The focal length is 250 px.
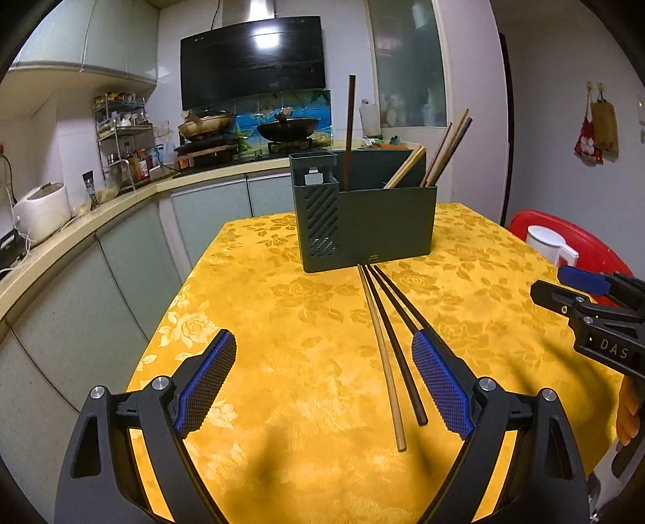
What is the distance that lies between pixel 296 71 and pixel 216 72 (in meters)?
0.463

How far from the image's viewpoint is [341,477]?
125 mm

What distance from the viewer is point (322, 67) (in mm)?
1067

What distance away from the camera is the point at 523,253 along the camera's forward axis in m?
0.363

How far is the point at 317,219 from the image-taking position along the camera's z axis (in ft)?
1.060

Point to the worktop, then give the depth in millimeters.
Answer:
(282, 362), 223 millimeters

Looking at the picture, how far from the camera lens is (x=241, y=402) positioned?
7.23 inches

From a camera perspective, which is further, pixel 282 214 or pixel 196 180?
pixel 196 180

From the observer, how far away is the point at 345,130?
1.391 m

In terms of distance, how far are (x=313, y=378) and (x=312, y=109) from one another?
1.531 meters

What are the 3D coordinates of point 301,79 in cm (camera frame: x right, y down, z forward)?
(-11.3, -105.7, 109.9)

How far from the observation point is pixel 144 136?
110.6cm

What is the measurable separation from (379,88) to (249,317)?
5.178ft

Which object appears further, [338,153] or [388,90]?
[388,90]

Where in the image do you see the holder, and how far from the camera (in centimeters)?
(367, 218), 33.3 centimeters

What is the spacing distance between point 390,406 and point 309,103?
5.169 feet

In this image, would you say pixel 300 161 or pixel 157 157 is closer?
pixel 300 161

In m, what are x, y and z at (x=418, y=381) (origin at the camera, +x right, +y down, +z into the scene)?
(0.084, 0.099, 0.190)

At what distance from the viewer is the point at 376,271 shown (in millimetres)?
350
